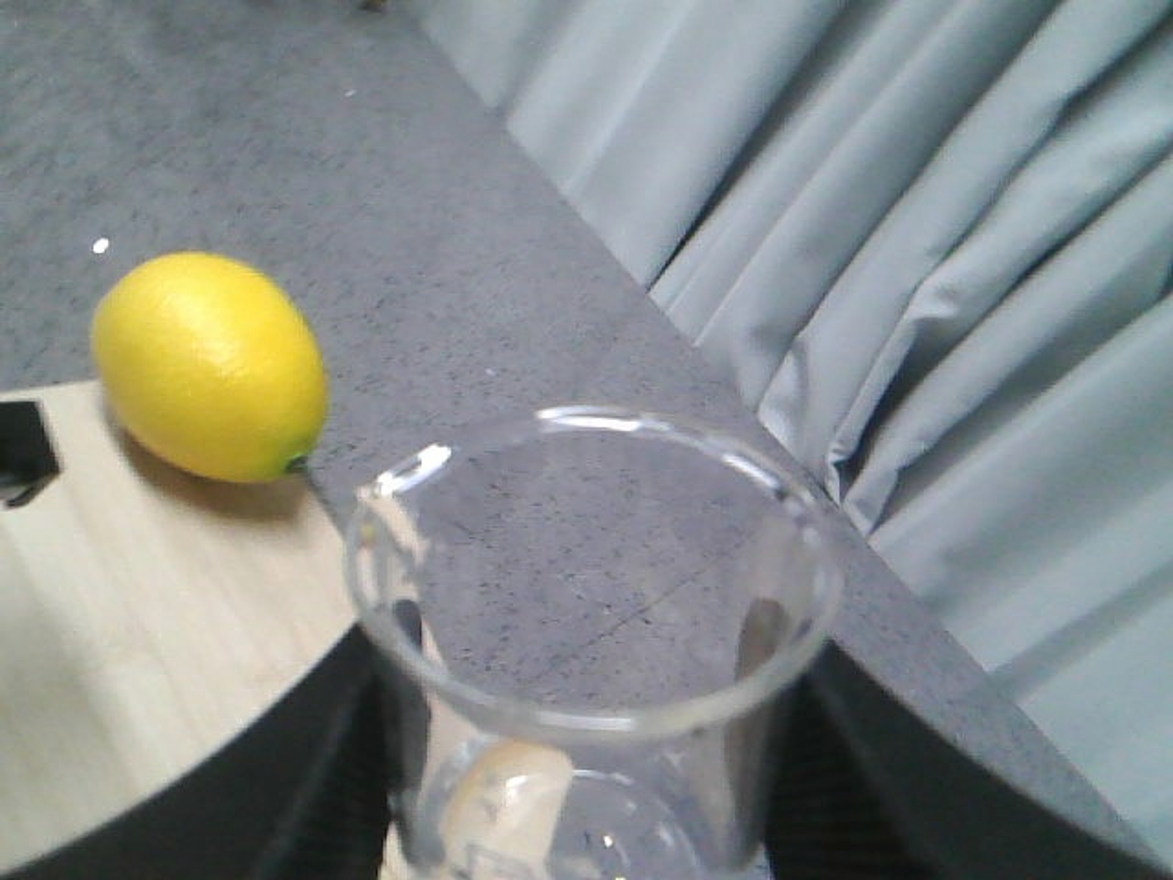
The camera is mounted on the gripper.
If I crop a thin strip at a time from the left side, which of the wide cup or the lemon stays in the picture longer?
The wide cup
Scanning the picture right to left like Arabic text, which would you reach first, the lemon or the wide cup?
The wide cup
